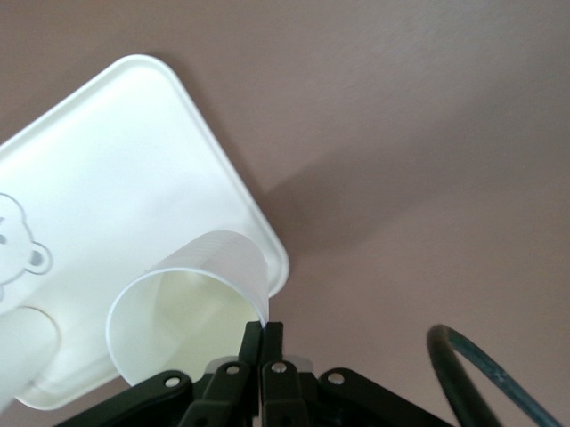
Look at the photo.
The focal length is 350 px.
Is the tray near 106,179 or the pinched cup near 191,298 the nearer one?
The pinched cup
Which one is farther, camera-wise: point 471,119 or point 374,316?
Point 374,316
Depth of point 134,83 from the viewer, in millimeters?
262 millimeters
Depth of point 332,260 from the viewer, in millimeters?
293 millimeters
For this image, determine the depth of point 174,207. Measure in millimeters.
284 millimeters
